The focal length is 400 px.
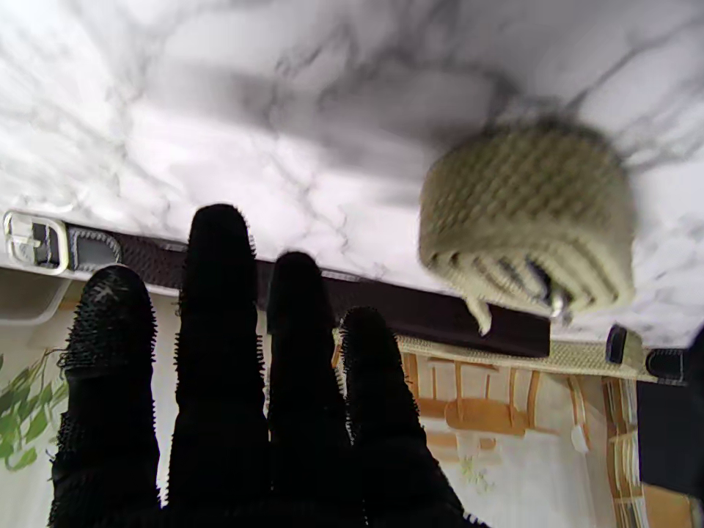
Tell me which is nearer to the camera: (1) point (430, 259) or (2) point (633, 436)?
(1) point (430, 259)

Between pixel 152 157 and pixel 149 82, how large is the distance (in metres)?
0.050

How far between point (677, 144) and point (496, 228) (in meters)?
0.058

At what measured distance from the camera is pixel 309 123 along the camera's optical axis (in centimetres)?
12.8

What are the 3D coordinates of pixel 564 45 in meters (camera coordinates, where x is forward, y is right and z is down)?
(0.094, 0.046, -0.048)

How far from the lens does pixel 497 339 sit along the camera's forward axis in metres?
0.342

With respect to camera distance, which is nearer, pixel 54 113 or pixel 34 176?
pixel 54 113

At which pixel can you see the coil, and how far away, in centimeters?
[528, 213], 11.5 centimeters

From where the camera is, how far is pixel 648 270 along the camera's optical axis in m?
0.230

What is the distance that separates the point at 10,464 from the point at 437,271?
1.882ft

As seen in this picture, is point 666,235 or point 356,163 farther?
point 666,235

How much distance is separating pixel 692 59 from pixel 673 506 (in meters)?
1.064

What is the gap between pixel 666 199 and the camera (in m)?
0.155

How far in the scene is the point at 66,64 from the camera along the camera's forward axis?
0.108 m

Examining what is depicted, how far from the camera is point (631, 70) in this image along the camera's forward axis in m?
0.099

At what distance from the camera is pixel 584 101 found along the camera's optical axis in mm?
110

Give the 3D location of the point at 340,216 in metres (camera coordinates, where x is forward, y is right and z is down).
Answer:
(0.199, -0.006, -0.023)

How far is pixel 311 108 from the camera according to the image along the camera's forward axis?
0.121 meters
